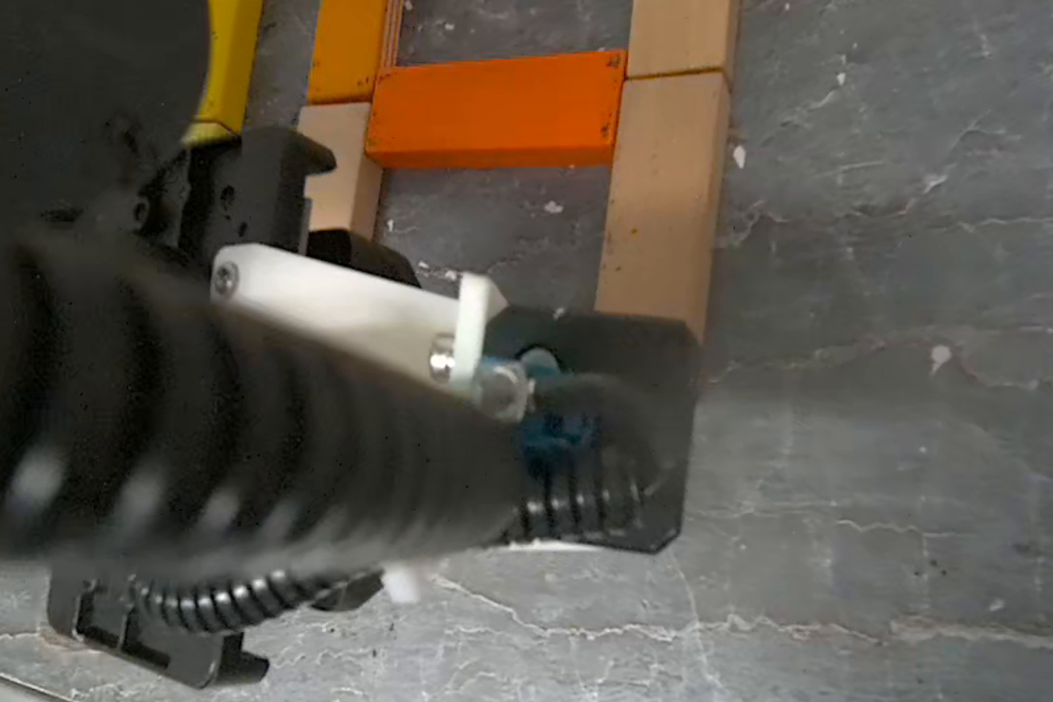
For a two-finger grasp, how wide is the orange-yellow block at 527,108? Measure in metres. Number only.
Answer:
0.033
